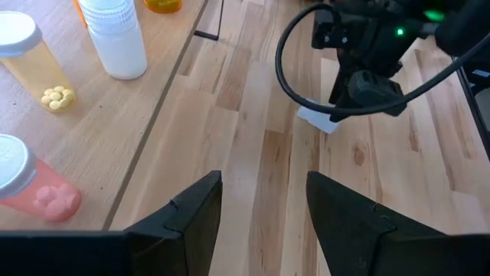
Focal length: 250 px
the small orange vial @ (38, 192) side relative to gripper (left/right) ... Left.
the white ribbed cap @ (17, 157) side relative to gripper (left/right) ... Left.
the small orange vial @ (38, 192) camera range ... 11.5 centimeters.
